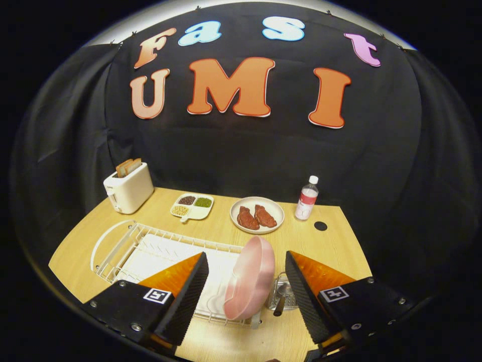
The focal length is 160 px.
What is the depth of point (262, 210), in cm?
57.9
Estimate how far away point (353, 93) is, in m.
0.420
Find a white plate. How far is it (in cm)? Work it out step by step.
Location: (273, 209)
Endpoints: (230, 215), (284, 215)
Apparent span = 284 − 230 = 54 px
True span ≈ 18.7 cm
Depth = focal length × true span ÷ apparent span = 160 × 18.7 ÷ 54 = 55.4 cm
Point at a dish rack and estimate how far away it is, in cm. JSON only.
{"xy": [148, 243], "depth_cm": 40.5}
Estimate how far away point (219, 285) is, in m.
0.319
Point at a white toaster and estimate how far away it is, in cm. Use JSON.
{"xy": [130, 189], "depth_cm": 48.3}
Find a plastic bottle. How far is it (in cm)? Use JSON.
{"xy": [309, 191], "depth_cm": 49.7}
